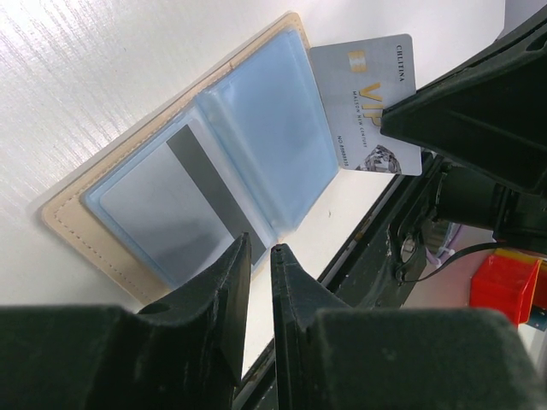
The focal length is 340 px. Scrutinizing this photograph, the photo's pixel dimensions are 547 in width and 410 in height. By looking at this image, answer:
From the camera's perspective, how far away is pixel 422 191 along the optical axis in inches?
13.65

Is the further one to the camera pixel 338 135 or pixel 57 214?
pixel 338 135

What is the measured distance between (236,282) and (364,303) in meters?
0.241

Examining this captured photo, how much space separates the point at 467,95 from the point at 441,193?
235 mm

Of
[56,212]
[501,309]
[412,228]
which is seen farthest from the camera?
[501,309]

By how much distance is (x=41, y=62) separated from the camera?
10.9 cm

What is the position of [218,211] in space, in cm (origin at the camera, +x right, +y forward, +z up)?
(-2.8, 16.4, -0.1)

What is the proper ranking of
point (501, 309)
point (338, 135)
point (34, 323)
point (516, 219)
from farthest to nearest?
point (501, 309) → point (516, 219) → point (338, 135) → point (34, 323)

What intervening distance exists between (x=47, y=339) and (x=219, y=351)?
4.8cm

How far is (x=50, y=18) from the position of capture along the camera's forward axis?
0.357 feet

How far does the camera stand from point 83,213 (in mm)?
122

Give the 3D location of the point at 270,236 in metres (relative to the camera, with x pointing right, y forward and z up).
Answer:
(-0.003, 0.194, -0.016)

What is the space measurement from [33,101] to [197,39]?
0.229 ft

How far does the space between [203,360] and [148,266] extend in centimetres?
9.3

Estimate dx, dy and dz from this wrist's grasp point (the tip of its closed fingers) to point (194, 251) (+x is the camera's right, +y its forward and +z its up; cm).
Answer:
(-3.2, 0.9, -0.1)

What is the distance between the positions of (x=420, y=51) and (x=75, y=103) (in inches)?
11.40

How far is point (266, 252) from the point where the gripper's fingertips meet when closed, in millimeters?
46

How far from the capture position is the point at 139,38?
12.9 centimetres

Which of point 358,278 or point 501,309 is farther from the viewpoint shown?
point 501,309

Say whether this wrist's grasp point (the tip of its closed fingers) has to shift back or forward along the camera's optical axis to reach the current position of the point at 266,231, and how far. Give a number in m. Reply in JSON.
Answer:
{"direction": "forward", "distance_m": 0.041}

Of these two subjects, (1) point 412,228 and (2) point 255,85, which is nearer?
(2) point 255,85

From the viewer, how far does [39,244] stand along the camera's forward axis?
0.119 m

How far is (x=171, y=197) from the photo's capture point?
0.472 feet

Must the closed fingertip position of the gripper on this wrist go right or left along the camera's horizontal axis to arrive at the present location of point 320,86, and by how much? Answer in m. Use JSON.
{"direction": "right", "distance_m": 0.033}

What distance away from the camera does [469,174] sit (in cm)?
34.4

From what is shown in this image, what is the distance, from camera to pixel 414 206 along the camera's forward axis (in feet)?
1.112

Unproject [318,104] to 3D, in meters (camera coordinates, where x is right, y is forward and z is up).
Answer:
(0.026, 0.204, 0.064)
